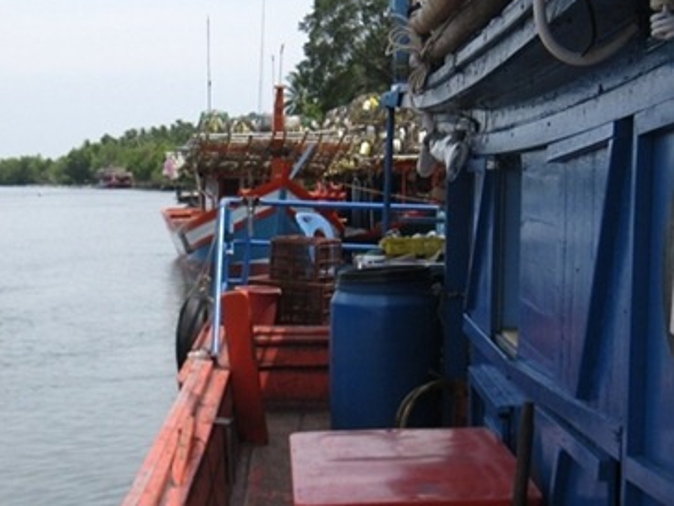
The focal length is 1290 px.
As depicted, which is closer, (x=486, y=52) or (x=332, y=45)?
(x=486, y=52)

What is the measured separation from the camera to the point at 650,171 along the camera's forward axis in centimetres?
400

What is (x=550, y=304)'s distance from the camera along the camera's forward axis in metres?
5.21

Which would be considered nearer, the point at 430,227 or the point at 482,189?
the point at 482,189

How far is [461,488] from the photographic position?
14.6 feet

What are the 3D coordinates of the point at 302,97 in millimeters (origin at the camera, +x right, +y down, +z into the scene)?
(-1609, -7255, 59916)

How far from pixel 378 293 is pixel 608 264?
3728 millimetres

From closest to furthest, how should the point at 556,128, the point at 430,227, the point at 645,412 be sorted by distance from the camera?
the point at 645,412
the point at 556,128
the point at 430,227

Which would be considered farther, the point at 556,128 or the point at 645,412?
the point at 556,128

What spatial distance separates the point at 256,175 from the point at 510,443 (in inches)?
1221

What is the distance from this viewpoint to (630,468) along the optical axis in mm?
3951

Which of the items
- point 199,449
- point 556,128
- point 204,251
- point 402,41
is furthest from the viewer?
point 204,251

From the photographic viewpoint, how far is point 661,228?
3905 millimetres

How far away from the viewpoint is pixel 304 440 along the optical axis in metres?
5.14

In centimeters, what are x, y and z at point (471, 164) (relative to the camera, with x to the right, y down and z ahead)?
(78, -52, 750)

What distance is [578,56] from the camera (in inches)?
156

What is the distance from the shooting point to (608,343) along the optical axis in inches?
171

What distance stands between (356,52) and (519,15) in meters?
53.0

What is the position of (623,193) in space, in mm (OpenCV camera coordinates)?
(936, -195, 4262)

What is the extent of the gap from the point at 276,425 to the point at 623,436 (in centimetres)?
528

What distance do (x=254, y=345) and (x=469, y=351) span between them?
2.17m

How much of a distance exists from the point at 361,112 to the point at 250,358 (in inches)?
1035

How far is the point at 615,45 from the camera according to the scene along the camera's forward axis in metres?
4.00
